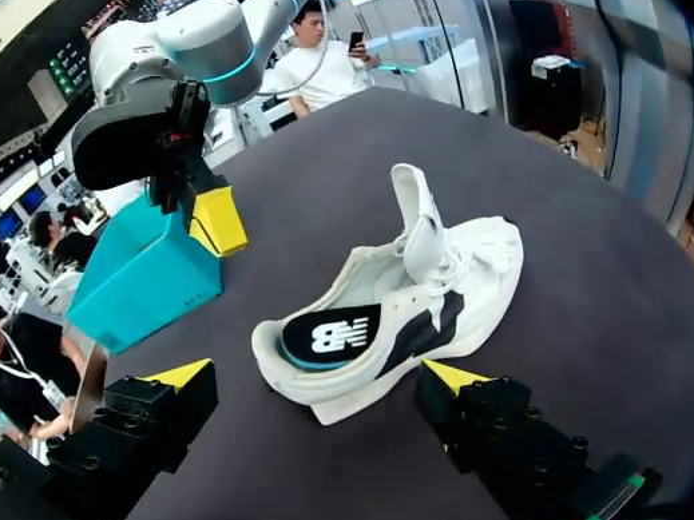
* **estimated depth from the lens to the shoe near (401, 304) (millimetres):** 195
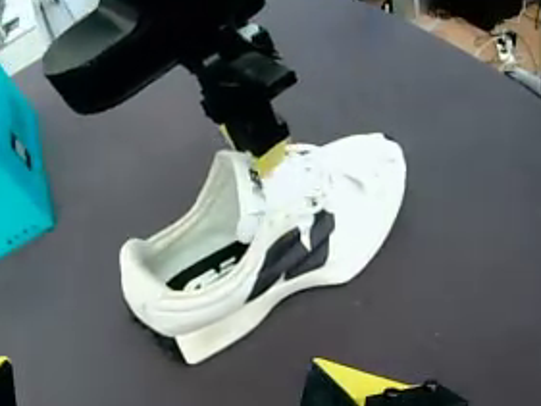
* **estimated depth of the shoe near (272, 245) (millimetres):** 304
